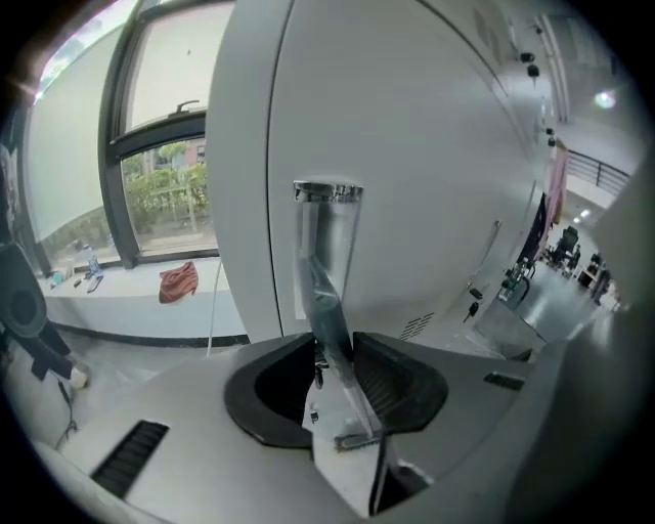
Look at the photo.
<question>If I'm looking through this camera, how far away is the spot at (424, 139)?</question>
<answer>7.7 cm</answer>
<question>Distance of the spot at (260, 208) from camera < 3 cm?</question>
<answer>no</answer>
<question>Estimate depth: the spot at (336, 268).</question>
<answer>11.5 cm</answer>
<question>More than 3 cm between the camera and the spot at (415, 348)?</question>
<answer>yes</answer>
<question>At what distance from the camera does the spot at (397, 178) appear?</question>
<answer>8.8 cm</answer>
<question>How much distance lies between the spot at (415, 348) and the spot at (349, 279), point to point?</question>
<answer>6.9 cm</answer>
